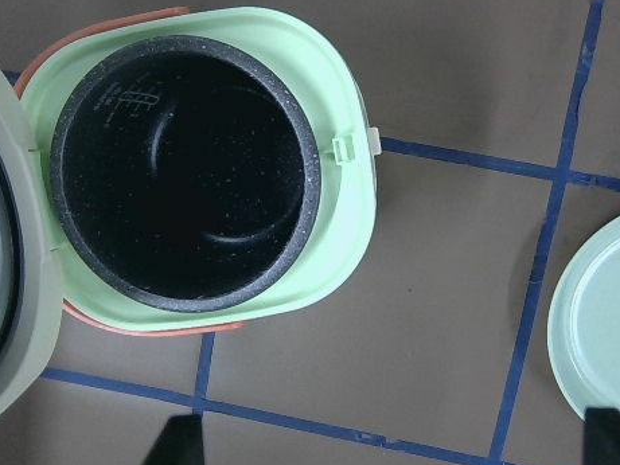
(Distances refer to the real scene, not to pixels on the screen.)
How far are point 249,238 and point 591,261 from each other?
0.252m

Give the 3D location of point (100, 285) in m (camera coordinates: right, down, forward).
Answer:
(-0.119, 0.030, 0.365)

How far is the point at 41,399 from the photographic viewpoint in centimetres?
55.9

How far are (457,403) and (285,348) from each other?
146 mm

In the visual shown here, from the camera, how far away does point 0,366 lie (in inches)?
13.17

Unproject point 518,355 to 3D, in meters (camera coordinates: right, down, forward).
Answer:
(0.165, 0.098, 0.491)

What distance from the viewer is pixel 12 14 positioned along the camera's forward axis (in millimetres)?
500

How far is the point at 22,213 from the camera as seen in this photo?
12.67 inches

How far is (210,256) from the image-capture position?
41.8cm

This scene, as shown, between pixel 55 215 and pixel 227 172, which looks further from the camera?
pixel 227 172

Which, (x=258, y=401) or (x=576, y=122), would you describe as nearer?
(x=576, y=122)

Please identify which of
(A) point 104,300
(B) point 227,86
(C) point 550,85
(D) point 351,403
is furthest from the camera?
(D) point 351,403

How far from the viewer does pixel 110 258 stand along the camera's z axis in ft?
1.168

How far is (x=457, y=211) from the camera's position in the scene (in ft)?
1.566

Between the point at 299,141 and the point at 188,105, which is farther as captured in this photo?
the point at 188,105

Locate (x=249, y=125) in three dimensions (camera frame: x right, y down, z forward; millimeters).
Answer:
(-42, -74, 427)

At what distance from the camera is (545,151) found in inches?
18.08

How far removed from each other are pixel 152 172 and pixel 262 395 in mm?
216

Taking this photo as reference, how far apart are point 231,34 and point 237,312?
150mm

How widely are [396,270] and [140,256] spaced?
0.204m

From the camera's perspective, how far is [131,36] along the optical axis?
329 millimetres

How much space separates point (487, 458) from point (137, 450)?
29.5 centimetres

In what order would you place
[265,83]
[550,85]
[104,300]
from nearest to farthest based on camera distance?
[265,83] → [104,300] → [550,85]
